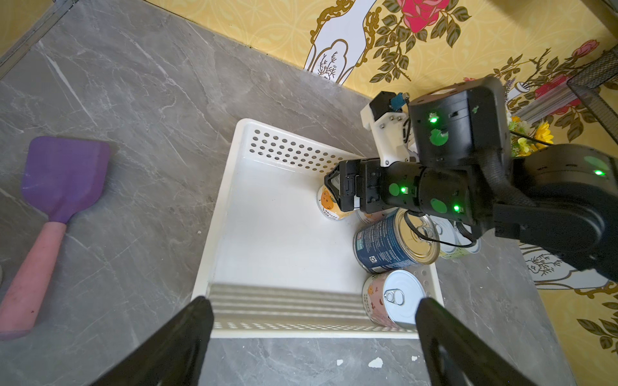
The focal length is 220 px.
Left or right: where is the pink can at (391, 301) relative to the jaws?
right
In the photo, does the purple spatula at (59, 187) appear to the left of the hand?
yes
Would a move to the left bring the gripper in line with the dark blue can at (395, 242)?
no
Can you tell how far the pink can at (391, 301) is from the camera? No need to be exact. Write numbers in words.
three hundred fourteen millimetres
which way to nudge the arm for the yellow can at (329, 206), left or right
right
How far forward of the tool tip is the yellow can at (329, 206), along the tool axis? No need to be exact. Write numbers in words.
two hundred sixty-nine millimetres
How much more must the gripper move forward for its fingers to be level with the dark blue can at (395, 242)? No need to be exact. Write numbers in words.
one hundred eighty-three millimetres
